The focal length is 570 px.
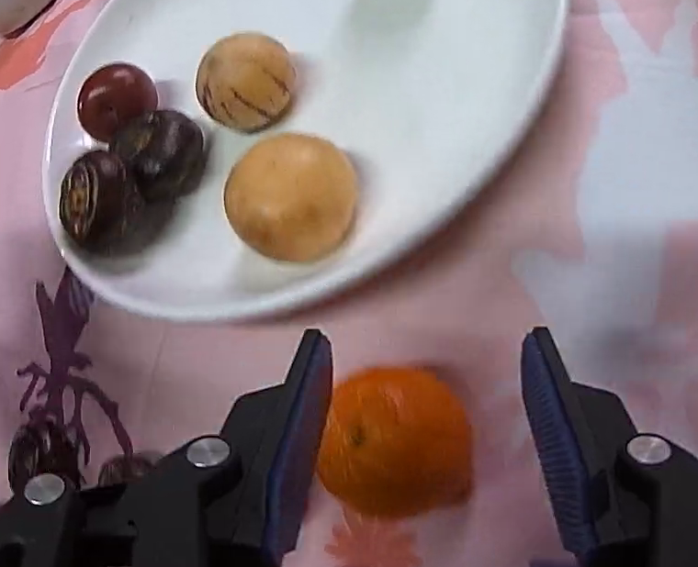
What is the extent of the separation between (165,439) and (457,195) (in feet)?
0.485

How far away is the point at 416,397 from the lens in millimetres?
149

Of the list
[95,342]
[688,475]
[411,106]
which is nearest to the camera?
[688,475]

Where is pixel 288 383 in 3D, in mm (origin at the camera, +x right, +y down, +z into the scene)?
(-11, 19, 105)

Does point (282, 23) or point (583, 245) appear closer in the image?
point (583, 245)

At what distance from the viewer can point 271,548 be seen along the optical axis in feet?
0.238

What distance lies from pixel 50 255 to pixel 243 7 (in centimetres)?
16.7

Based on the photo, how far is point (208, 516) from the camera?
76mm

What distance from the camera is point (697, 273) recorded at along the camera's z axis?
0.151 m

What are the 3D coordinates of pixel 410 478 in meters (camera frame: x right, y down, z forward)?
(0.015, 0.052, 0.144)

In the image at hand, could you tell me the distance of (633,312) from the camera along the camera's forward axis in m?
0.158

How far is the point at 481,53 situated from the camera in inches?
7.88

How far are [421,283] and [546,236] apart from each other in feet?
0.147

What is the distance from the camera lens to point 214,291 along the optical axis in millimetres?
206

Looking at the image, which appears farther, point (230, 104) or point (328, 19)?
point (328, 19)

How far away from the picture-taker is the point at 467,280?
7.23 inches

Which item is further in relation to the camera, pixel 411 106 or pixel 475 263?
pixel 411 106

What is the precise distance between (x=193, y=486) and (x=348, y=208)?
0.404 feet

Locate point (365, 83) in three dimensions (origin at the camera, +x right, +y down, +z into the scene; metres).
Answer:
(0.005, -0.081, 0.221)

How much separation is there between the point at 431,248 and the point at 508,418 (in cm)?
6.4

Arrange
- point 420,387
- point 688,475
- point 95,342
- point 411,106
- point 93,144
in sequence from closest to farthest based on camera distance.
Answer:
point 688,475 → point 420,387 → point 411,106 → point 95,342 → point 93,144

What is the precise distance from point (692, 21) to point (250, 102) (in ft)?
0.584

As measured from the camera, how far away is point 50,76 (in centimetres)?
33.3
